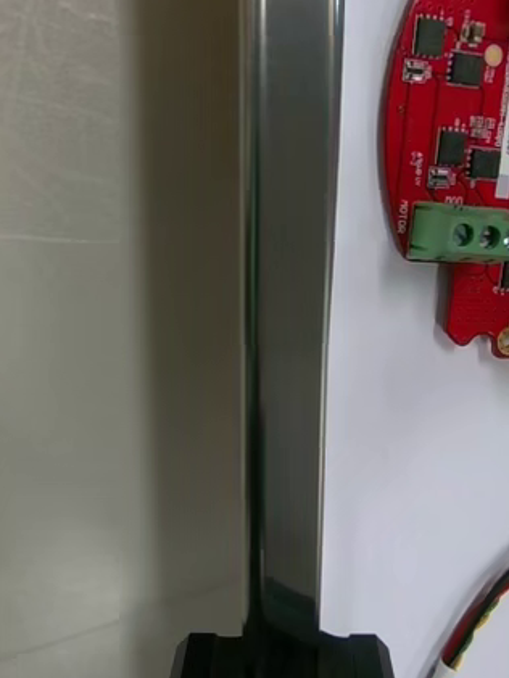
| sensor-to-spot at pixel (163, 264) distance | 4 inches |
| distance from the spot at pixel (166, 459) to the spot at pixel (408, 646) | 4 inches |
| range to the spot at pixel (408, 646) | 6 inches |
| depth to the spot at pixel (186, 89) | 4 inches |
| camera depth of the spot at pixel (148, 166) | 4 inches |
